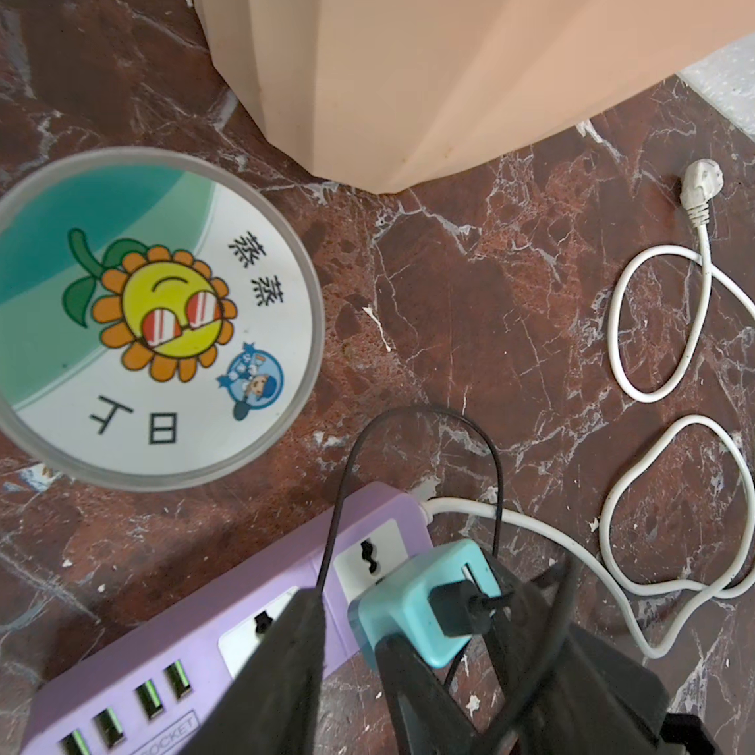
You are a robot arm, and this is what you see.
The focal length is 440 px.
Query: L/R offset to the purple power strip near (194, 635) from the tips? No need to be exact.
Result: left 0.08 metres
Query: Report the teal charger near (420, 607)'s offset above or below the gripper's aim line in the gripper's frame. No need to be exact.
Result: down 0.05 metres
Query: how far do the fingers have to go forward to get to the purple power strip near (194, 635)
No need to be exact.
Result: 0.04 metres
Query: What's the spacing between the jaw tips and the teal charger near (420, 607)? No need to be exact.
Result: 0.06 metres
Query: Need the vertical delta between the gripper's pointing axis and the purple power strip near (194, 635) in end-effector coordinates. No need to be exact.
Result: down 0.07 metres
